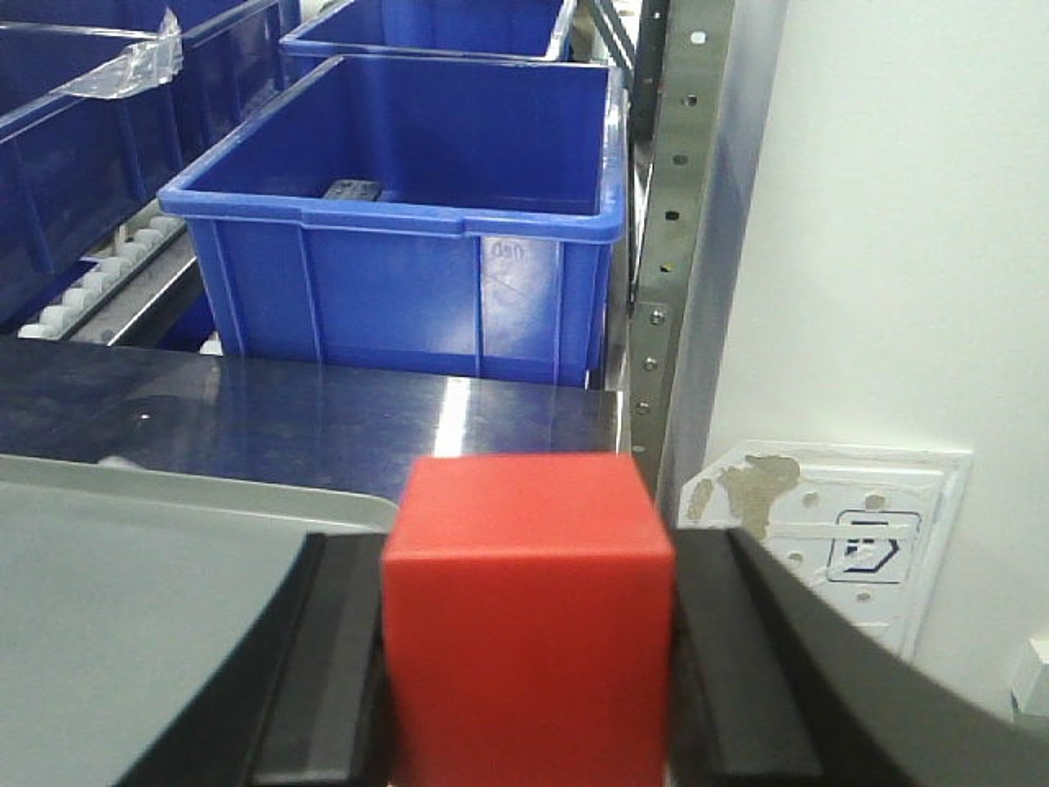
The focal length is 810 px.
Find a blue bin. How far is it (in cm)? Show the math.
Location: (471, 271)
Edges: (167, 188), (622, 229)
Span in the image = √((622 − 167)² + (229 − 188)²) = 457 px
Physical span ≈ 34.0 cm
Depth = focal length × physical span / span in the image = 810 × 34.0 / 457 = 60.3 cm
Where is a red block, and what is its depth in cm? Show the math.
Location: (530, 564)
Edges: (384, 620), (669, 620)
Span in the image = 669 − 384 = 285 px
Physical span ≈ 3.2 cm
Depth = focal length × physical span / span in the image = 810 × 3.2 / 285 = 9.1 cm
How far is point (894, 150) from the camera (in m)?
0.750
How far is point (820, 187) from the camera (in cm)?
77.7
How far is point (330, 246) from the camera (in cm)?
61.1
